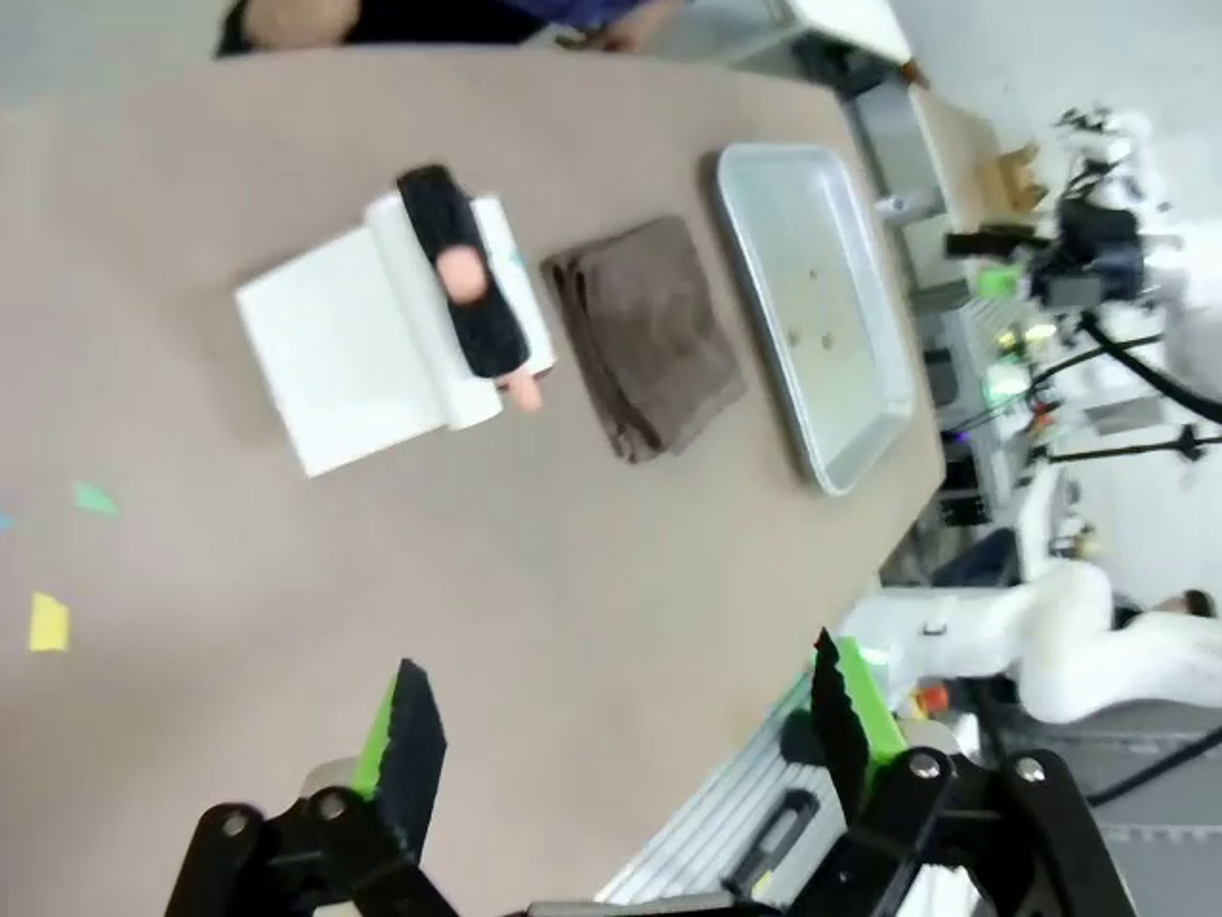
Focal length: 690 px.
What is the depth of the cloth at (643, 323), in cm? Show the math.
Actual size ≈ 16.3 cm
Edge pixels: (611, 238), (688, 443)
Apparent size = √((688 - 611)² + (443 - 238)²) = 219 px
Distance = focal length × actual size / apparent size = 690 × 16.3 / 219 = 51.4 cm
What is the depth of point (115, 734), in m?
0.242
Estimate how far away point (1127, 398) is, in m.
2.111
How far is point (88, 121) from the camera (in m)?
0.234
